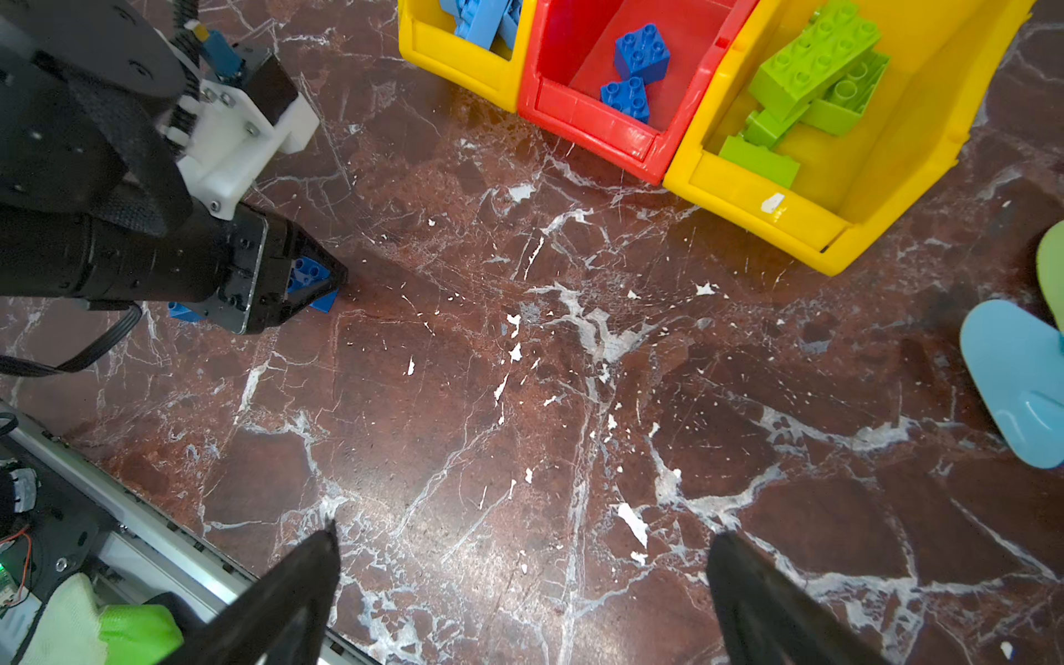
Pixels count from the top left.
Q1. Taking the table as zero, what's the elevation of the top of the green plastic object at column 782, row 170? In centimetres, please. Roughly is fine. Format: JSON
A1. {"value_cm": 4}

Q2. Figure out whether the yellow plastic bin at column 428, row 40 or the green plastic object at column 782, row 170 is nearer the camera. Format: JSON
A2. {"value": "green plastic object"}

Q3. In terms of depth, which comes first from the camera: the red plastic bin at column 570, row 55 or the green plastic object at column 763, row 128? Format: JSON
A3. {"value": "green plastic object"}

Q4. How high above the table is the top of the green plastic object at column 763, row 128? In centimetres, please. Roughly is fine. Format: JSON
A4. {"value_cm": 4}

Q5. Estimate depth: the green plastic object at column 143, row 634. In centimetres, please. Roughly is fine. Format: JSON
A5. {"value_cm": 26}

